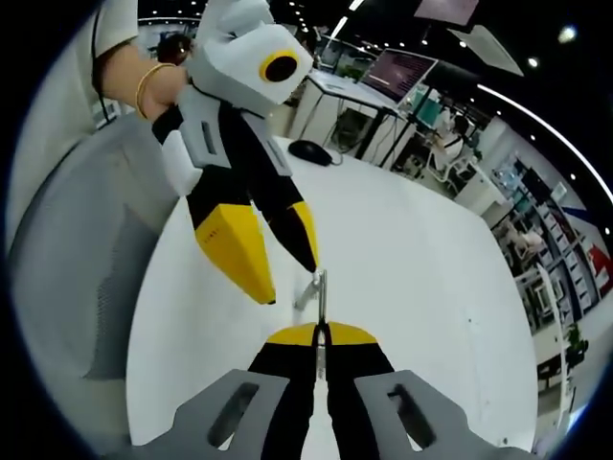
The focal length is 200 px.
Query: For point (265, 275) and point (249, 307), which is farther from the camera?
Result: point (249, 307)
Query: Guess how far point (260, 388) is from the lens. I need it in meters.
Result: 0.047
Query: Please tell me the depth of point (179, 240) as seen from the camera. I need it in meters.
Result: 0.230
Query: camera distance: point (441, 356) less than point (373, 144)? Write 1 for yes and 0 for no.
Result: 1
